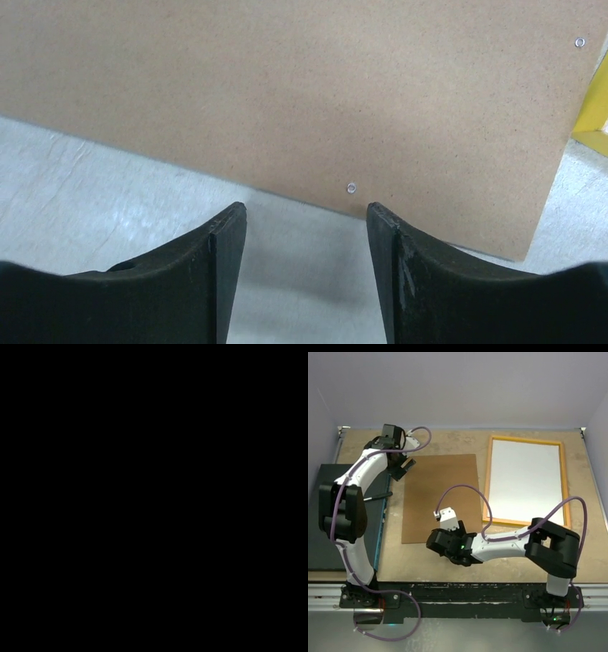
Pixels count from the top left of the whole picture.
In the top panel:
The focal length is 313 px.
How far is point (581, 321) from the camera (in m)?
0.037
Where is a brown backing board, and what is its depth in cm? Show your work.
Location: (301, 94)
Edge pixels: (61, 130), (569, 130)
Size in pixels = 569 - 61 = 508 px
True size ≈ 25.7 cm
Depth = focal length · true size / size in pixels = 313 · 25.7 / 508 = 15.8 cm
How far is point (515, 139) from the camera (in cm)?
16.1
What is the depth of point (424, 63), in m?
0.153
